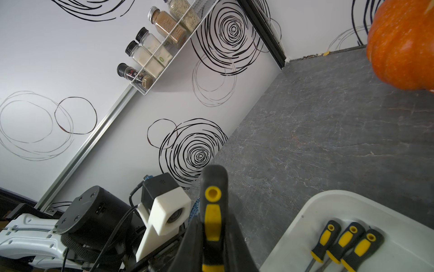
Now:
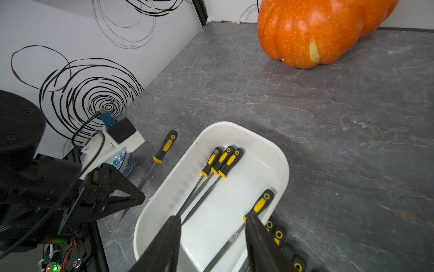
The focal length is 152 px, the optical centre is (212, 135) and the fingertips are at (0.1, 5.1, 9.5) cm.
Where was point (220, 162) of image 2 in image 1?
[341, 245]
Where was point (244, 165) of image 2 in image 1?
[391, 261]
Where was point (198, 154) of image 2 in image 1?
[304, 229]
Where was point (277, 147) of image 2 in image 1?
out of view
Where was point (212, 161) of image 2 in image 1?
[327, 242]
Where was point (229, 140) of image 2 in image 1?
[350, 212]
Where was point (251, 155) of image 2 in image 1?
[400, 244]
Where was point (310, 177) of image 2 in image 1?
out of view
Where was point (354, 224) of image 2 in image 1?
out of view
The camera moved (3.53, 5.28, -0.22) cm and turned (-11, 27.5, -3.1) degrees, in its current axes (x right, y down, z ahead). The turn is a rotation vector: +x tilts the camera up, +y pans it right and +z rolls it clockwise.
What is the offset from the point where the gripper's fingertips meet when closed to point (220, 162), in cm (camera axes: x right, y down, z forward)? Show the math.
Match in image 1: (341, 245)
Lens distortion: small, but non-square pixels can throw off triangulation
Depth ≈ 29.7 cm
Right of the camera ≈ 1.5 cm
Down from the camera ≈ 4.9 cm
From the fingertips = (right, down, depth) − fingertips = (1.5, 4.9, 29.7) − (0.1, 5.1, 9.5) = (1.4, -0.2, 20.2) cm
Would closing now pinch that exact spot? no
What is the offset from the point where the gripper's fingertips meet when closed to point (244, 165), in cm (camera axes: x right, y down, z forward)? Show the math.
Match in image 1: (391, 261)
Lens distortion: small, but non-square pixels can throw off triangulation
Depth ≈ 28.9 cm
Right of the camera ≈ 6.2 cm
Down from the camera ≈ 5.4 cm
From the fingertips = (right, down, depth) − fingertips = (6.2, 5.4, 28.9) − (0.1, 5.1, 9.5) = (6.1, 0.3, 19.4) cm
Would closing now pinch that exact spot? no
